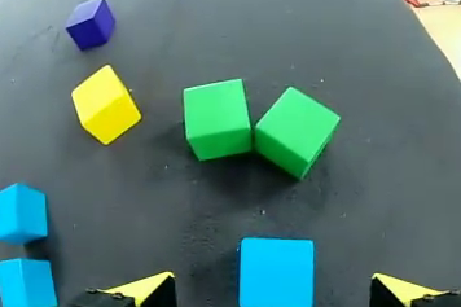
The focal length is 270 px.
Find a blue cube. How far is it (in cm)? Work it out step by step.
Position in the image: (275, 273)
Edges: (238, 274), (315, 274)
Size in pixels = 315 - 238 = 77 px
Real size ≈ 3.1 cm
Depth = focal length · real size / size in pixels = 270 · 3.1 / 77 = 10.9 cm
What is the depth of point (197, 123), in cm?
12.5
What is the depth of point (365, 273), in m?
0.137
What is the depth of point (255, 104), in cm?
16.3
